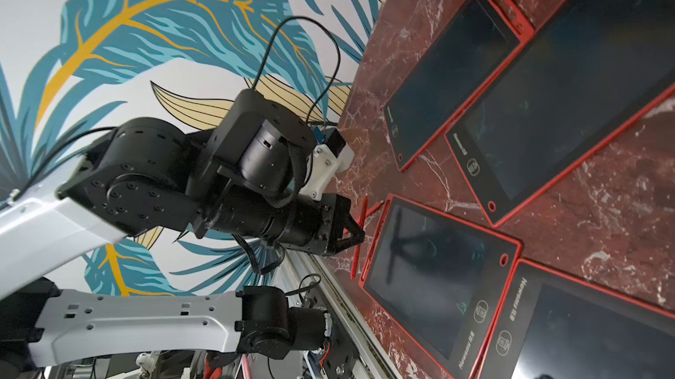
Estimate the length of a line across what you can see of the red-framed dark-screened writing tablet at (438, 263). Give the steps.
True size ≈ 14.3 cm
Endpoints: (410, 336), (456, 218)
Size in the image = sqrt((456 - 410)^2 + (336 - 218)^2) = 127 px
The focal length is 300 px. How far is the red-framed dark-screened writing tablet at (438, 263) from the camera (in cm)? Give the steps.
Distance = focal length * true size / size in the image = 300 * 14.3 / 127 = 33.8 cm
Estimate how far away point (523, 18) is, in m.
0.33
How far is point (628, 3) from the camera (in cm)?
24.6
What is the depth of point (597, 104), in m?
0.25
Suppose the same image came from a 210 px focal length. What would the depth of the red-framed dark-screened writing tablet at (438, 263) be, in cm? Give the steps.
Distance = focal length * true size / size in the image = 210 * 14.3 / 127 = 23.6 cm
